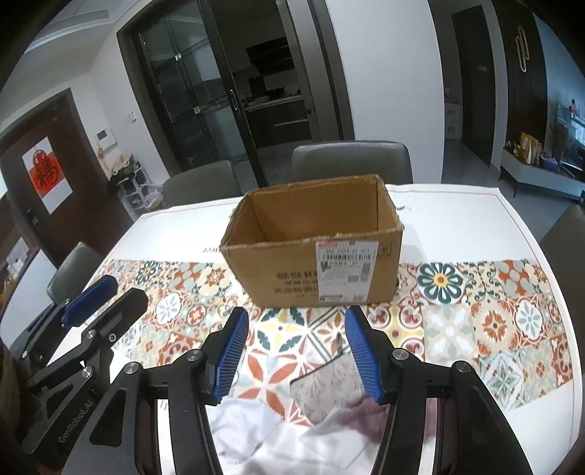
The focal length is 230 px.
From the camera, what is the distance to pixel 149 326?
40.4cm

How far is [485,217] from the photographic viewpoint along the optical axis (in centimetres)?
40.1

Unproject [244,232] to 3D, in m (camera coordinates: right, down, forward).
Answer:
(-0.084, -0.032, 0.362)

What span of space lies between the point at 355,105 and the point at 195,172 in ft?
3.136

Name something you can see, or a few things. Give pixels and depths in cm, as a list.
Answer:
- white cloth (256, 431): 23.1 cm
- table (457, 216): 42.9 cm
- grey leaf-print cloth (329, 387): 25.1 cm

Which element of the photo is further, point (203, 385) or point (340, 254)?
point (340, 254)

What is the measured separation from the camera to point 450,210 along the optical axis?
0.447 m

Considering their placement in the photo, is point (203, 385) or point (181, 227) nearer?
point (203, 385)

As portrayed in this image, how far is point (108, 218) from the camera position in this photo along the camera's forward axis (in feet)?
5.084

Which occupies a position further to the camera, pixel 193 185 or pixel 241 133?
pixel 241 133

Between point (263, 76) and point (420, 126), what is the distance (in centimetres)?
296.8

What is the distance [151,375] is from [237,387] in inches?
10.82

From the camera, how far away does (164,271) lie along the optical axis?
0.532 meters

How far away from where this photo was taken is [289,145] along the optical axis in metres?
3.170

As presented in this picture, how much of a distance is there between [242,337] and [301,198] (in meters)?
0.306

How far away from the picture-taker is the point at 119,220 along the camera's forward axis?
1674mm

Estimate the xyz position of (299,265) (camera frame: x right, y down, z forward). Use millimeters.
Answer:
(5, 17, 286)

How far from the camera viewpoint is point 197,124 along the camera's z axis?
1432mm
